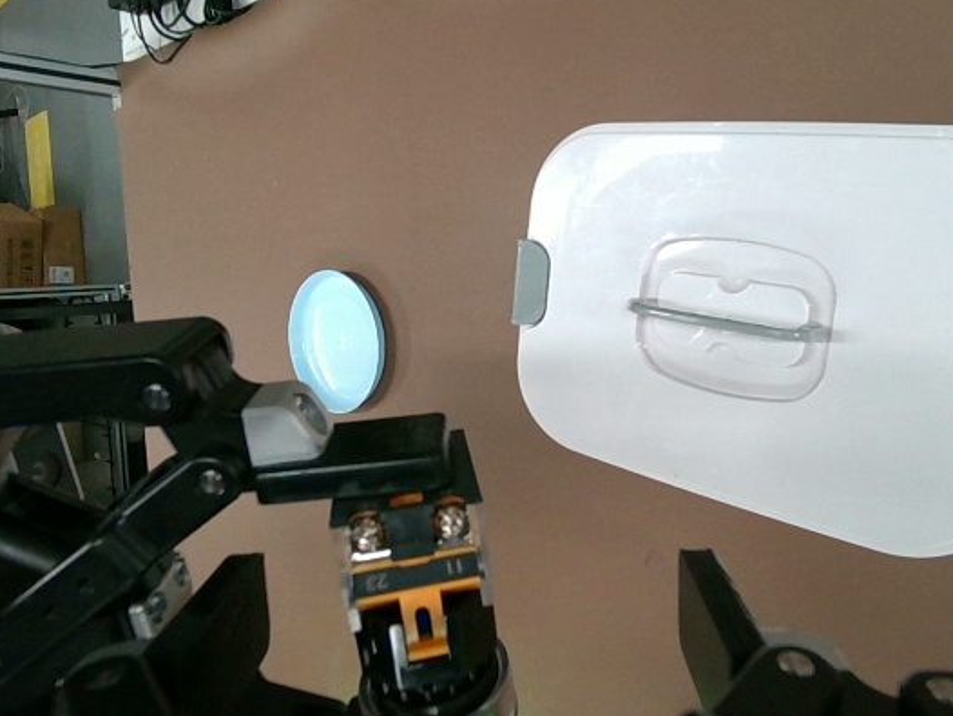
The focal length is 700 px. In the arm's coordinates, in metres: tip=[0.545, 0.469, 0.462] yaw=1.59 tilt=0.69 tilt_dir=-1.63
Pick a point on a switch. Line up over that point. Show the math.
Switch: at (415, 568)
Where the gripper would land: (830, 382)
Gap right in the picture ≈ 0.017 m (as if seen from straight overhead; perspective puts the point's pixel left of the landing spot)
Gap up in the picture ≈ 0.017 m (as if seen from straight overhead; perspective puts the point's pixel below the landing spot)
Picture right, in the arm's axes = (cos(yaw), sin(yaw)) = (cos(1.59), sin(1.59)) = (-0.019, 1.000)
Picture up, in the arm's axes = (-sin(yaw), cos(yaw)) = (-1.000, -0.019)
Move = gap right × picture right + gap up × picture up = 0.017 × (-0.019, 1.000) + 0.017 × (-1.000, -0.019) = (-0.017, 0.017) m
New position = tip + move = (0.545, 0.469) + (-0.017, 0.017) = (0.528, 0.486) m
Distance to move = √((-0.017)² + 0.017²) = 0.024 m
Lined up already (within 0.02 m)? 0.024 ≥ 0.02, so no
